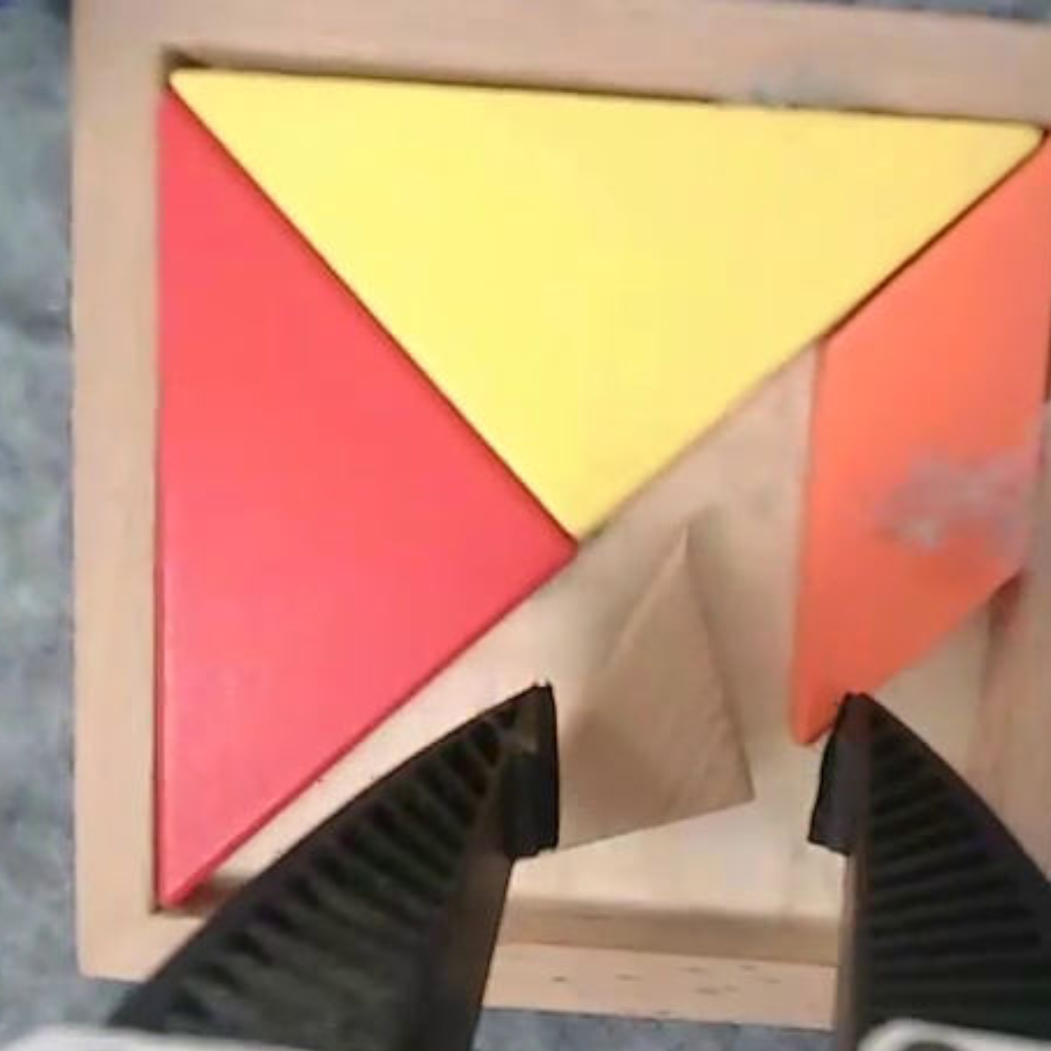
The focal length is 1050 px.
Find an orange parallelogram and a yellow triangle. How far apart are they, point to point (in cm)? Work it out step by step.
Orange parallelogram: pixel (931, 488), depth ~ 12.4 cm
Yellow triangle: pixel (595, 279), depth ~ 12.0 cm
Gap in the image plane ~ 4.6 cm
Depth gap = 12.4 - 12.0 = 0.4 cm
Total distance = sqrt(gap in the image plane**2 + depth gap**2) = sqrt(4.6**2 + 0.4**2) = 4.6 cm
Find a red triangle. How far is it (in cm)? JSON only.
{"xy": [316, 537], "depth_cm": 12.5}
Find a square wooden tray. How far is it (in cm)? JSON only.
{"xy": [105, 694], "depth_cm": 12.9}
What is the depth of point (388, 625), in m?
0.13
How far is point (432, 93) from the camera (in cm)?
11.7
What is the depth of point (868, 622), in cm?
12.8
